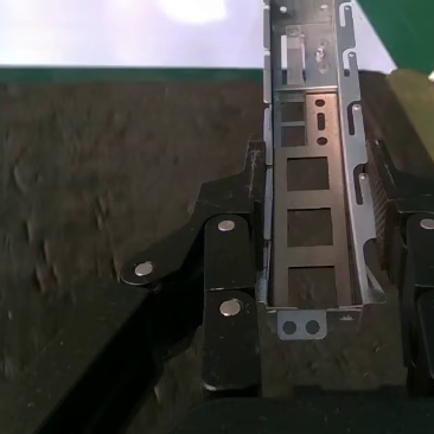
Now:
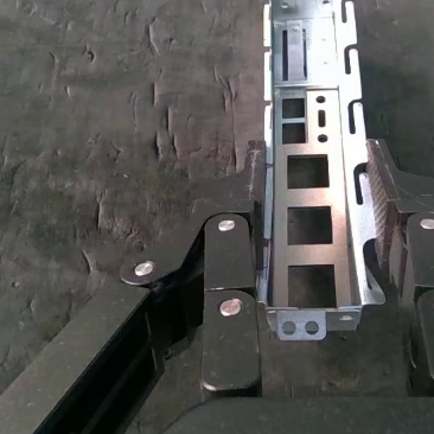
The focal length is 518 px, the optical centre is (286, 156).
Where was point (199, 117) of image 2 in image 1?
[75, 242]
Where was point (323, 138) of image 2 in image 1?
moved
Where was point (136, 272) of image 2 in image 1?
on the gripper
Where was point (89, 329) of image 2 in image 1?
on the gripper
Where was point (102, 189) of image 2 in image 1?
out of view
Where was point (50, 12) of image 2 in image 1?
out of view
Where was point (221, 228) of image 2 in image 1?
on the gripper
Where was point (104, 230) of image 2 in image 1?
out of view
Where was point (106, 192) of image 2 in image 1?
out of view
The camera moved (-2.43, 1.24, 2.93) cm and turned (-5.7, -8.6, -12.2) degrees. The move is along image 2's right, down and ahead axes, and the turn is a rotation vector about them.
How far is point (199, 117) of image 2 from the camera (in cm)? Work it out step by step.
Same point in image 1: (75, 242)
Lens distortion: small
Corrected for the turn = (75, 242) rotated by (5.7, 8.6, 12.2) degrees = (155, 151)
Shift in x = 155 - 199 = -44 px
Pixels from centre = 155 - 286 = -131 px
Depth = (focal length * move right - pixels from centre * move ahead) / shift = (518 * (-2.43) - (-131) * 2.93) / (-44) = (-1258.74 - (-383.83)) / (-44) = -874.91 / (-44) = 19.9 cm
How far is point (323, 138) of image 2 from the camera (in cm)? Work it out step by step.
Same point in image 1: it moved, so can't triangulate
Estimated depth ~ 17.7 cm
